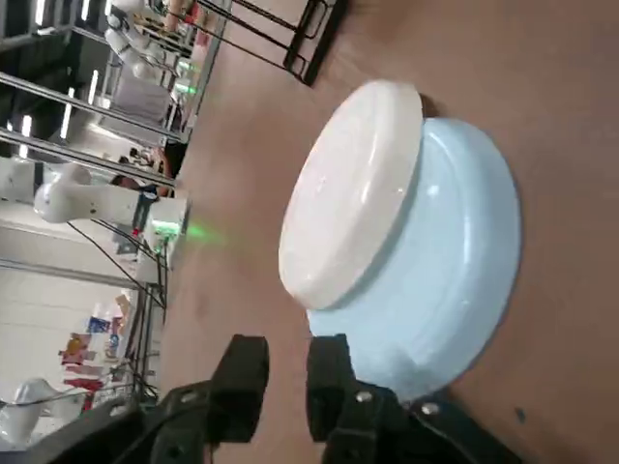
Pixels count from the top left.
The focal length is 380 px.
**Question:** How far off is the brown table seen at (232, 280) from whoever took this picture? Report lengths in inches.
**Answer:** The brown table seen at (232, 280) sits 22.6in from the camera.

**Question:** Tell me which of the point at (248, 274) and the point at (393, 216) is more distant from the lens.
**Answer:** Of the point at (248, 274) and the point at (393, 216), the one sitting further away is the point at (248, 274).

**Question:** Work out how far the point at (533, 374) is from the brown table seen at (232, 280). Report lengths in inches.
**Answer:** The real-world distance between the point at (533, 374) and the brown table seen at (232, 280) is approximately 18.6in.

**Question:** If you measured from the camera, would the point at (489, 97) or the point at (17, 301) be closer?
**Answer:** Of the point at (17, 301) and the point at (489, 97), the one nearer the lens is the point at (489, 97).

